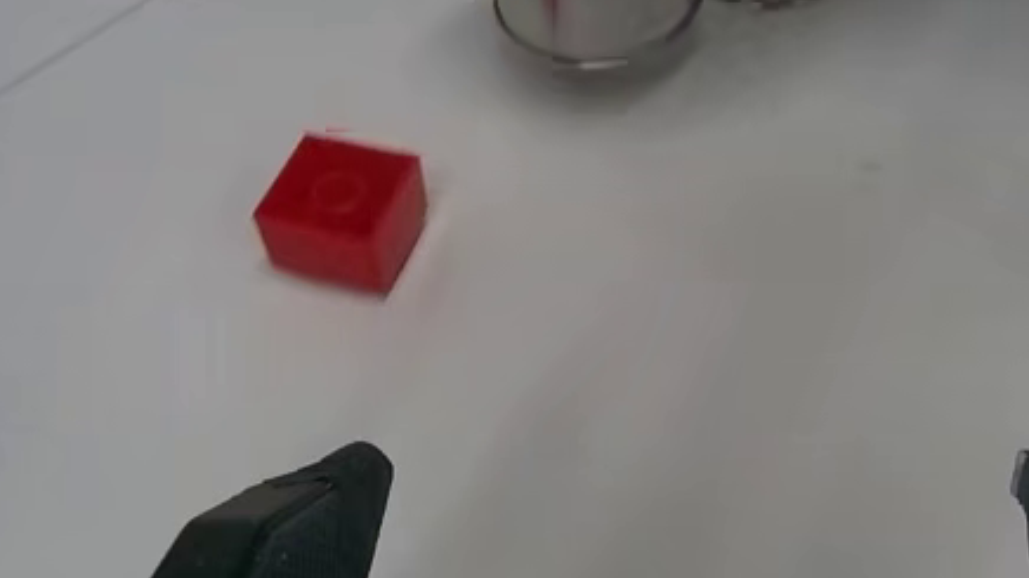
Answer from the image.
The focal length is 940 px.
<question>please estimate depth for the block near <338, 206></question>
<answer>roughly 22.9 centimeters</answer>
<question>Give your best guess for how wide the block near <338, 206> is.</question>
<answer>roughly 3.9 centimeters</answer>
